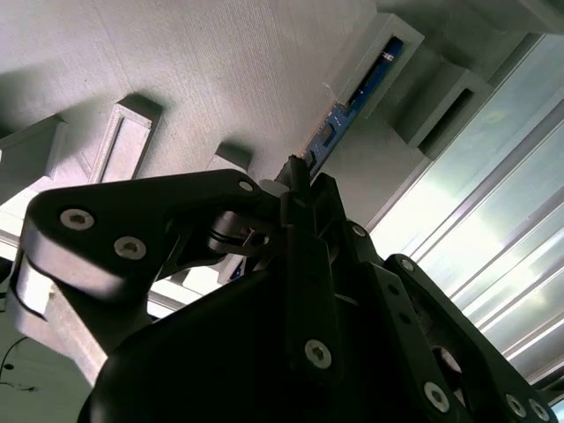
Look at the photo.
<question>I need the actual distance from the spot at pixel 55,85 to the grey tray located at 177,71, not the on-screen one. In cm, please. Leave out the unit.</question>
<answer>6</answer>
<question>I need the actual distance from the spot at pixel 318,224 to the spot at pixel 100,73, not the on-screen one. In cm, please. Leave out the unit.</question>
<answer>12</answer>
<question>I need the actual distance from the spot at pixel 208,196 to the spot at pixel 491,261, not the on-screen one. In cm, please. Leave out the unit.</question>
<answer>19</answer>
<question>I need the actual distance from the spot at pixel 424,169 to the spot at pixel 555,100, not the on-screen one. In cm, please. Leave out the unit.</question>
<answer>7</answer>
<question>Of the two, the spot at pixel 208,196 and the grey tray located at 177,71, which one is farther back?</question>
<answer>grey tray located at 177,71</answer>
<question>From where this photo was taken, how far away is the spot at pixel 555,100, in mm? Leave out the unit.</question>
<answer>162</answer>
